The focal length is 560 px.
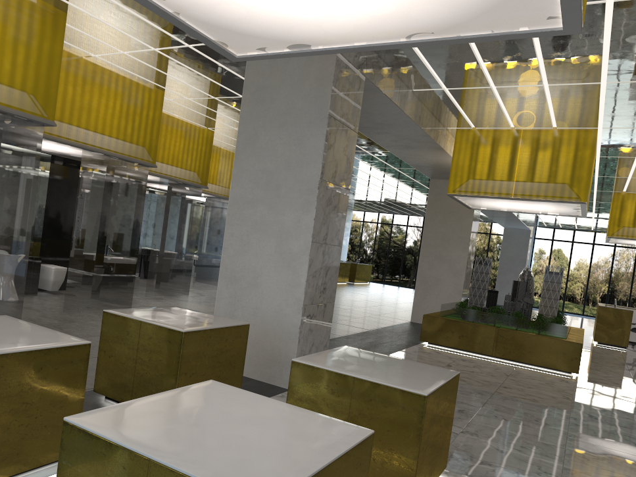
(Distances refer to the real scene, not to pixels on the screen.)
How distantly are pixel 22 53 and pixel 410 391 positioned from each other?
802 cm

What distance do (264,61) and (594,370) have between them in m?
12.7

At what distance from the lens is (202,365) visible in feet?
21.6

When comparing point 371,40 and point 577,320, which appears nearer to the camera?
point 371,40

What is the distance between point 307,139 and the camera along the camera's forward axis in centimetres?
915

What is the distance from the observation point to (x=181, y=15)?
190 inches

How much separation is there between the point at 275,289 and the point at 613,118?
9116 mm

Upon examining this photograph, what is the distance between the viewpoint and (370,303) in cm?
2768

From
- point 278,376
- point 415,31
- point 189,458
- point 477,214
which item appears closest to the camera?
point 189,458

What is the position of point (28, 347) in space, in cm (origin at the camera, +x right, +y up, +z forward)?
(-235, -90, 422)

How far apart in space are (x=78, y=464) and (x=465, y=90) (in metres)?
11.5

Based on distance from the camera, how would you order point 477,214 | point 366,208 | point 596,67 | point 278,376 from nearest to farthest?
point 278,376, point 596,67, point 477,214, point 366,208

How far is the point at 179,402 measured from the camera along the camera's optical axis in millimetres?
3573

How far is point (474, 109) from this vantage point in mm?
14095

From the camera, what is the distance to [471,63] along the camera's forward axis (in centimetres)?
1095

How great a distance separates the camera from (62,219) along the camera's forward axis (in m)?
15.3

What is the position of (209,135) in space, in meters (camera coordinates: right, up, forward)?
(-3.75, 3.63, 19.42)

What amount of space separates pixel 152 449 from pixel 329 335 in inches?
298

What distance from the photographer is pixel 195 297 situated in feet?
62.8

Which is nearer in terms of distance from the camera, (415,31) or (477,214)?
(415,31)

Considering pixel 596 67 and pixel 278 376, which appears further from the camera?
pixel 596 67

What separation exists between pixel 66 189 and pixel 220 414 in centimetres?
1389

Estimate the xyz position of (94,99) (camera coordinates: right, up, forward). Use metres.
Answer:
(-5.09, 3.23, 12.27)
